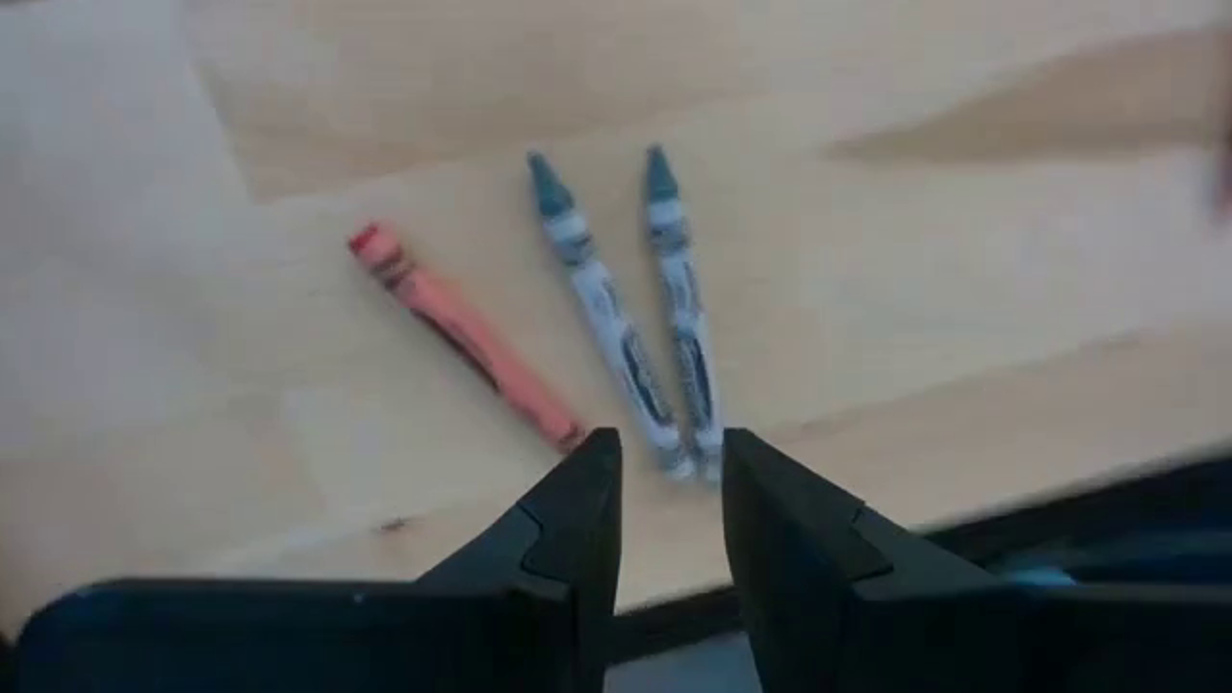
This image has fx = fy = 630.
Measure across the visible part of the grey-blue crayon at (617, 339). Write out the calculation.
True span ≈ 9.6 cm
Endpoints: (532, 152), (681, 478)
Apparent span = √((681 - 532)² + (478 - 152)²) = 358 px
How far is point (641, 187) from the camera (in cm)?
14.8
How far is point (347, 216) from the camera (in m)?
0.142
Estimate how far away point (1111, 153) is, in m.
0.161
